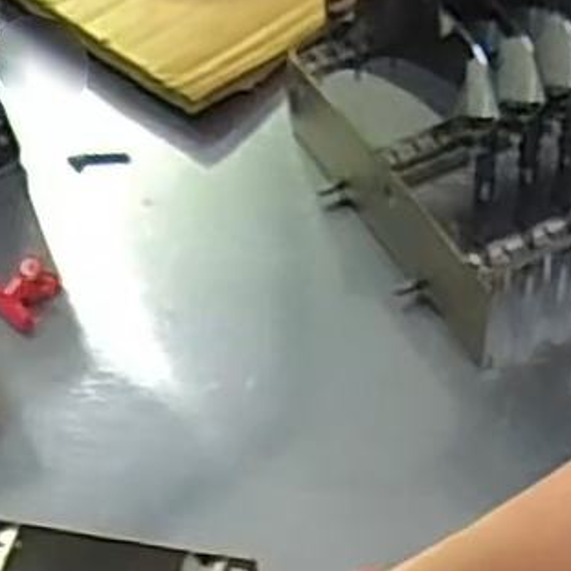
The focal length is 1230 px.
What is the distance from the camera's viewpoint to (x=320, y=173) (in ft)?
2.349

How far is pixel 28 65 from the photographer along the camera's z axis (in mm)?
814

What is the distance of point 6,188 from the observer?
2.414 ft

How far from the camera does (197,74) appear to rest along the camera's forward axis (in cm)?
76.3

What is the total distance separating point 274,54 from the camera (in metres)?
0.784

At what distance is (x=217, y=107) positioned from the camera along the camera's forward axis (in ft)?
2.497

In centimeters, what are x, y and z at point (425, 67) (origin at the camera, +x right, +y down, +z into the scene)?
(7.7, -11.9, 68.9)

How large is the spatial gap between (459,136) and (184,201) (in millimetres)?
169

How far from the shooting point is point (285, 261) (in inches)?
27.48

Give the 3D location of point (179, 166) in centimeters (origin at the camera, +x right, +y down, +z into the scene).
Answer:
(-6.1, -6.9, 75.2)

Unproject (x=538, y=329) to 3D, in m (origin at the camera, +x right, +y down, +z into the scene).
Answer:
(0.139, 0.024, 0.668)

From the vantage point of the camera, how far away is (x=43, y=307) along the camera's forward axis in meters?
0.677

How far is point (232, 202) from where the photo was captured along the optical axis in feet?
2.377
